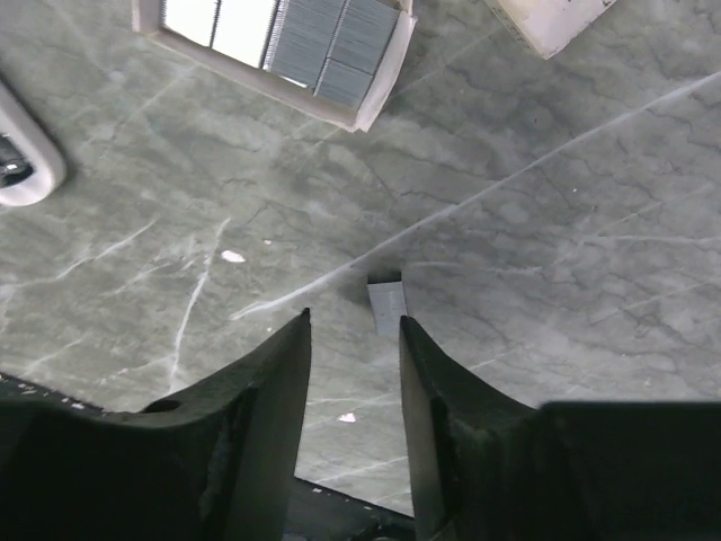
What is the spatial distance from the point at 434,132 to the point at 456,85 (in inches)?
0.56

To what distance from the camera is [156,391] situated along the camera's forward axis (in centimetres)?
21.6

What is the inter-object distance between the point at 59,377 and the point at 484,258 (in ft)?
0.680

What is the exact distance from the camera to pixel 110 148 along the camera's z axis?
0.445ft

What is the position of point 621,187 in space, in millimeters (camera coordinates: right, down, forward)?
(78, -25, 135)

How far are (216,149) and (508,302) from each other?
11.5 cm

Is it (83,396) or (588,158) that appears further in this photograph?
(83,396)

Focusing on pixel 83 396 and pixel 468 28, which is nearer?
pixel 468 28

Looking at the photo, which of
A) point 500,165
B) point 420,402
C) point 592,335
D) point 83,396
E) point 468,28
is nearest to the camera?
point 420,402

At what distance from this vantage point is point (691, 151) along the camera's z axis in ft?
0.416

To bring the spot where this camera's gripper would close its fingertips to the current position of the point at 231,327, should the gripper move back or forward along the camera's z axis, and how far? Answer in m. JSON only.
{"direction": "forward", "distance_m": 0.035}

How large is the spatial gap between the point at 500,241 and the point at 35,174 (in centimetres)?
14.7

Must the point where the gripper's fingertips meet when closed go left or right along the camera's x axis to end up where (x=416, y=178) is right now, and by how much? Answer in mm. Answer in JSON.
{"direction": "right", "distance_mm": 20}

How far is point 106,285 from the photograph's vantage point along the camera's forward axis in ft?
0.567

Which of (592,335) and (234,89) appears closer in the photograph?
(234,89)

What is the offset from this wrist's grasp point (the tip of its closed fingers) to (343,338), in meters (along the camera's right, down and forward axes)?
(-0.005, 0.011, 0.035)

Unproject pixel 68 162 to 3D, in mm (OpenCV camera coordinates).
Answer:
(-95, -33, 140)

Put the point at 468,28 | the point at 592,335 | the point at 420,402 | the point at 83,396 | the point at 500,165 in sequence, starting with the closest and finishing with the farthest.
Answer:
the point at 420,402 < the point at 468,28 < the point at 500,165 < the point at 592,335 < the point at 83,396

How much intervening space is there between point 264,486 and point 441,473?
0.042m

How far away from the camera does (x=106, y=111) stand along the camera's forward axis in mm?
128

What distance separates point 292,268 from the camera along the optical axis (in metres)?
0.162

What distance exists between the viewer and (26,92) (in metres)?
0.126

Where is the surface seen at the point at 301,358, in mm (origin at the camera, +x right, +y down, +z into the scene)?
(-19, 26, 128)

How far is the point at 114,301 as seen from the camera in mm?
178

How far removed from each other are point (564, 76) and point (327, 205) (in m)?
0.077

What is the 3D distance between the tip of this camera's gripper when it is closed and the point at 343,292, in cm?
2.2

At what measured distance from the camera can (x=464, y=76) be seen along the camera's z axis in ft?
0.385
